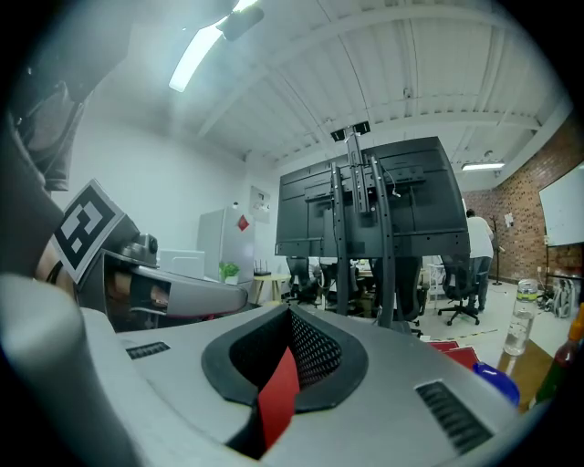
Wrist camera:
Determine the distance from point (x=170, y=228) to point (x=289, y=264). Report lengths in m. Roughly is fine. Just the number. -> 2.1
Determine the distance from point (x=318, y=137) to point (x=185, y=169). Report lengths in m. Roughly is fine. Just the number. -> 2.1
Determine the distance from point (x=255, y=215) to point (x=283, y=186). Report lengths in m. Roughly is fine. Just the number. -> 1.4
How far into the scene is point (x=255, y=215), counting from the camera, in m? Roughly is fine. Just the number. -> 2.4
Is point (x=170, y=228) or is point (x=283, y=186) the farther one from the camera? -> point (x=170, y=228)
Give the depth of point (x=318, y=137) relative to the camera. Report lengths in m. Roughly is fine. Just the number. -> 2.0
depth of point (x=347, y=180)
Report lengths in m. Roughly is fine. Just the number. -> 0.7
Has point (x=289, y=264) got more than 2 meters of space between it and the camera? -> yes
